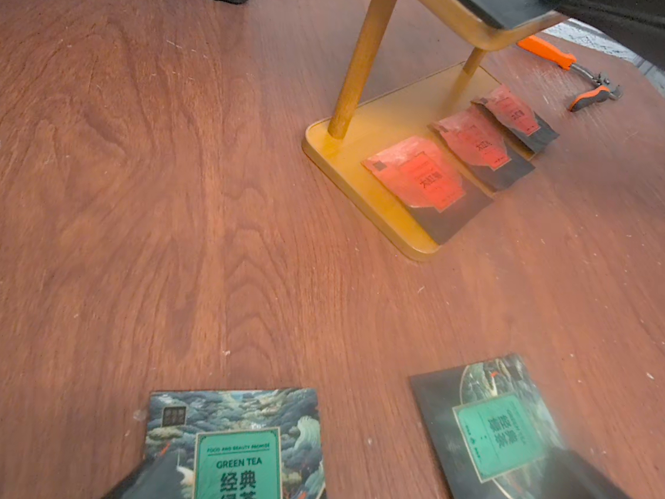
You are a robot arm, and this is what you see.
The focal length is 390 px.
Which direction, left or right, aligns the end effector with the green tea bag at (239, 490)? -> left
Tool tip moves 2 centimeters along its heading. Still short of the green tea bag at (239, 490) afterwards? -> yes
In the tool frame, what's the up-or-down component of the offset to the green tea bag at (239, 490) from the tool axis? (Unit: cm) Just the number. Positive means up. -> -8.1
